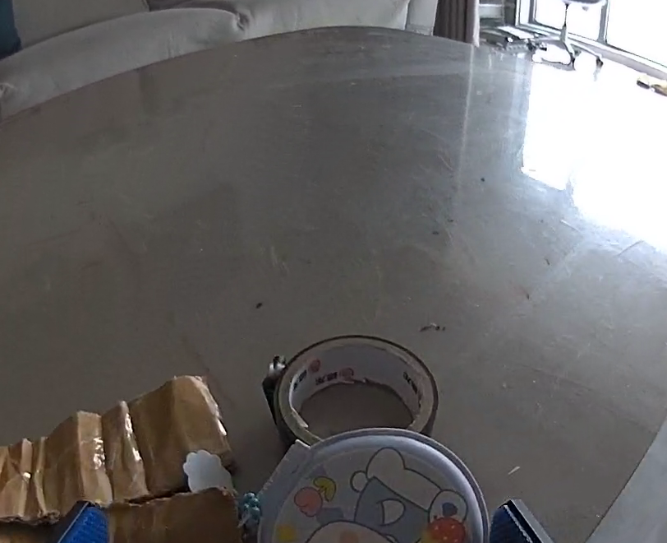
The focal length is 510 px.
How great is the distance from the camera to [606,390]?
0.16m

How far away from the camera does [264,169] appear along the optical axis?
0.30 m

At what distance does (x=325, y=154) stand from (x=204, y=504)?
0.800 ft

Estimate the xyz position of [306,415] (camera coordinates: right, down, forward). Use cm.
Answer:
(-0.8, 4.5, 15.5)

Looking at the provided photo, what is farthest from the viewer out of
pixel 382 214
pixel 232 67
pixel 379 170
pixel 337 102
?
pixel 232 67

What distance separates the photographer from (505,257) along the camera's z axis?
0.23m

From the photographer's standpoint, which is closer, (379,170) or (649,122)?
(379,170)

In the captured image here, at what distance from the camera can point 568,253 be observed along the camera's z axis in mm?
233

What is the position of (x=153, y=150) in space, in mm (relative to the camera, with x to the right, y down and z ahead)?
(-127, -92, 343)

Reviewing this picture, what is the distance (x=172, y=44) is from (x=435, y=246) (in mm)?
1205

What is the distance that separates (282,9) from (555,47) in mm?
2287

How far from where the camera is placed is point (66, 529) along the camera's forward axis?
0.268ft

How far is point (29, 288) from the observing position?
0.711 ft

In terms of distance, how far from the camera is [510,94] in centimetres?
45.5

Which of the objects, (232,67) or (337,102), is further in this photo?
(232,67)

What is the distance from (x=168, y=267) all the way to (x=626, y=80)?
305.0 cm

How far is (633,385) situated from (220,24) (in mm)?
1374

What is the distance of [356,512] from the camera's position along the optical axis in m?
0.10

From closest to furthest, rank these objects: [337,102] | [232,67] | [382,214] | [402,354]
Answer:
[402,354], [382,214], [337,102], [232,67]

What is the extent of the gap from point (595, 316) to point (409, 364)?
0.323 ft

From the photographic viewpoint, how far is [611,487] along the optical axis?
131 millimetres

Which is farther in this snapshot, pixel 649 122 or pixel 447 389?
pixel 649 122

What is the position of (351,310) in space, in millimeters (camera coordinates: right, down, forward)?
(7, 15, 197)
